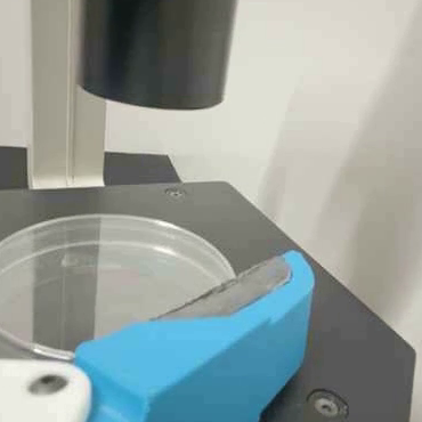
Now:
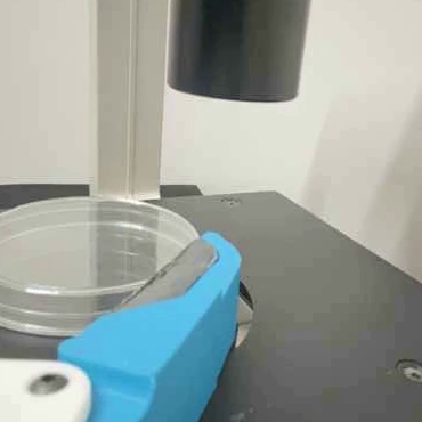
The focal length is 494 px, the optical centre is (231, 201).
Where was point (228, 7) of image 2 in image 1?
moved
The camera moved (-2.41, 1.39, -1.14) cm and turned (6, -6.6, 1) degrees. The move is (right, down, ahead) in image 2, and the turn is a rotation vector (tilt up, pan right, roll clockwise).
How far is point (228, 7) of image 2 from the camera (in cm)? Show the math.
Same point in image 1: it moved, so can't triangulate
Depth ~ 14.4 cm
